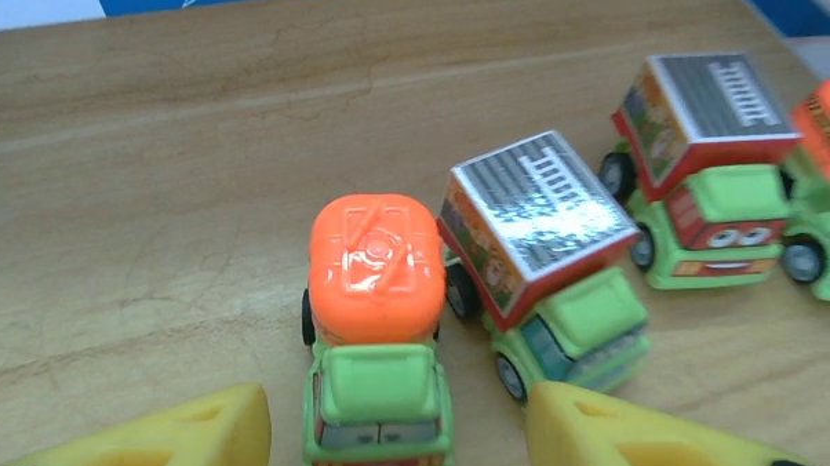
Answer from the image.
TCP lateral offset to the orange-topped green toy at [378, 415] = 0.003 meters to the left
